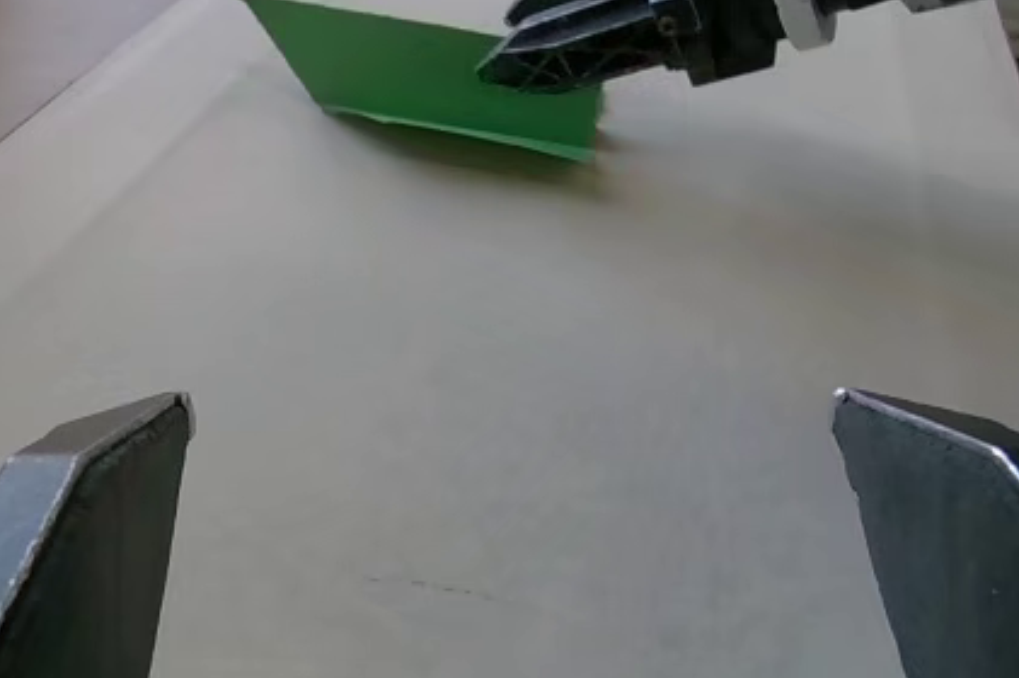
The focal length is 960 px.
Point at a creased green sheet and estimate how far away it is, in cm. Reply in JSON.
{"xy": [378, 66], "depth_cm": 35.0}
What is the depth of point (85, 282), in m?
0.286
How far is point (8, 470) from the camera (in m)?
0.075
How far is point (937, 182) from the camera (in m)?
0.373
